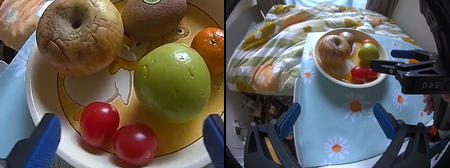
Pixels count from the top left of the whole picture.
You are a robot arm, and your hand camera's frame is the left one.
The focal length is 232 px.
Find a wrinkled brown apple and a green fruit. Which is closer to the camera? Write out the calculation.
Wrinkled brown apple: pixel (80, 32), depth ≈ 16.5 cm
Green fruit: pixel (172, 83), depth ≈ 14.0 cm
Depths: 14.0 < 16.5
Closer: green fruit
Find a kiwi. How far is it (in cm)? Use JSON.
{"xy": [154, 16], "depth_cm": 19.0}
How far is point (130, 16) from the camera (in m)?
0.197
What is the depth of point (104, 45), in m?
0.168
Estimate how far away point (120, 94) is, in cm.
19.5
